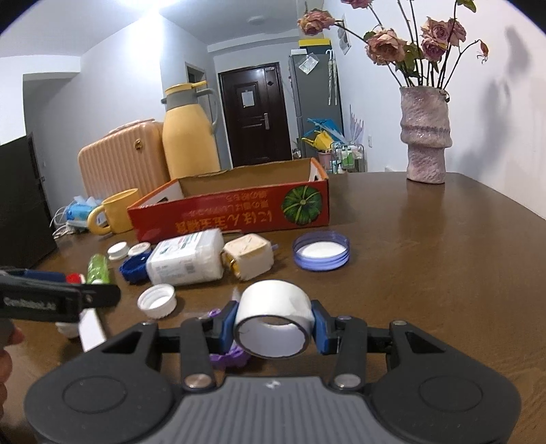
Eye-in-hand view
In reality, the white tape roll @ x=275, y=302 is 3.7 centimetres wide.
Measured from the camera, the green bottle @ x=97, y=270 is 28.3 centimetres away.
